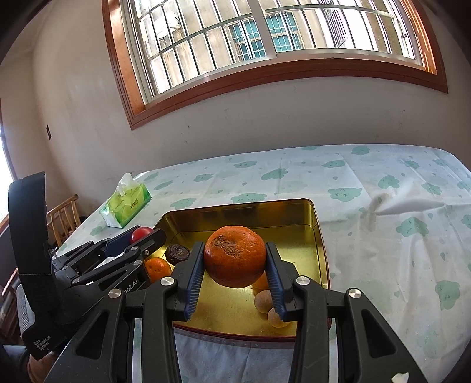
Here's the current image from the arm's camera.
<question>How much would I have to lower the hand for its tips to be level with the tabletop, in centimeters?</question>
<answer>To bring its tips level with the tabletop, the hand must descend 9 centimetres.</answer>
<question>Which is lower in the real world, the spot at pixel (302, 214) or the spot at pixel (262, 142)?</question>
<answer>The one that's lower is the spot at pixel (262, 142).</answer>
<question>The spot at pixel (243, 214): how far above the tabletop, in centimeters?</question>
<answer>The spot at pixel (243, 214) is 3 centimetres above the tabletop.</answer>
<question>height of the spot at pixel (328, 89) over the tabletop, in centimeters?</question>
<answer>Measured up from the tabletop, the spot at pixel (328, 89) is at 17 centimetres.</answer>
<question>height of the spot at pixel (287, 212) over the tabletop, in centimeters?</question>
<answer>Relative to the tabletop, the height of the spot at pixel (287, 212) is 3 centimetres.</answer>
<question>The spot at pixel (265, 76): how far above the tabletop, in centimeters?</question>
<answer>The spot at pixel (265, 76) is 24 centimetres above the tabletop.</answer>
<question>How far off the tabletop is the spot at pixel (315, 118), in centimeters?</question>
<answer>Measured up from the tabletop, the spot at pixel (315, 118) is at 7 centimetres.</answer>
